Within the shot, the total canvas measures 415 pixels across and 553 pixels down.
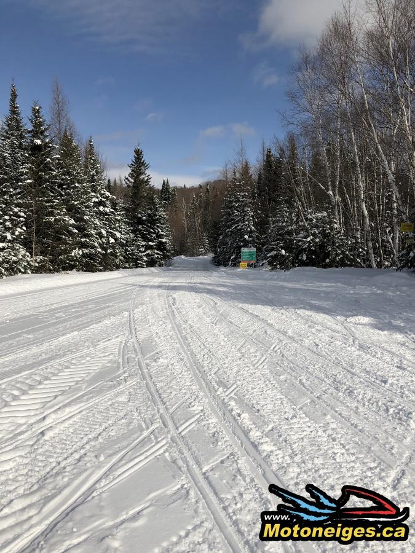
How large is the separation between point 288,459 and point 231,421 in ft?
2.06

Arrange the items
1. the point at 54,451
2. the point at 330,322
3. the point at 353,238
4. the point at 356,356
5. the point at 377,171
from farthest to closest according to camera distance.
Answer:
1. the point at 353,238
2. the point at 377,171
3. the point at 330,322
4. the point at 356,356
5. the point at 54,451

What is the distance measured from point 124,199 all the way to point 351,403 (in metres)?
39.8

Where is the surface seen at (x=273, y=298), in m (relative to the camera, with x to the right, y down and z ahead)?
(1.80, 0.60, 8.48)

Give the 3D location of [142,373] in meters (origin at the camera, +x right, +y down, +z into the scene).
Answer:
(-0.78, 1.17, 3.73)

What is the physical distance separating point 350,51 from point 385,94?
281 cm

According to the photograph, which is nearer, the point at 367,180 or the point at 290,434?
the point at 290,434

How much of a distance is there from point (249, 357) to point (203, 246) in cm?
6170

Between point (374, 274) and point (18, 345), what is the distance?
1056cm

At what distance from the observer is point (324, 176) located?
1922cm

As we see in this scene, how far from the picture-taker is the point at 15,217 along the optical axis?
17609mm

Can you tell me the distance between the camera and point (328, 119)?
14523 millimetres

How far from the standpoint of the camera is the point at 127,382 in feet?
11.4

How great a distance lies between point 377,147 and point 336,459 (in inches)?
525

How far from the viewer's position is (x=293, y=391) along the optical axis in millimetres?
3205

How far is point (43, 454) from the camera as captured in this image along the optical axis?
7.50ft

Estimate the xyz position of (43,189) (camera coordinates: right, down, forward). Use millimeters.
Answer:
(-10138, -5393, 19188)

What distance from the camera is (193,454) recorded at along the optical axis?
7.45ft

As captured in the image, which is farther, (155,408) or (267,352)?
(267,352)

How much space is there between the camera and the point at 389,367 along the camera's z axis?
3729 mm

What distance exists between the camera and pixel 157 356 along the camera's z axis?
430 centimetres

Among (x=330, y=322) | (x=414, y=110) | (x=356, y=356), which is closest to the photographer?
(x=356, y=356)

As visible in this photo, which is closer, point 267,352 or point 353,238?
point 267,352
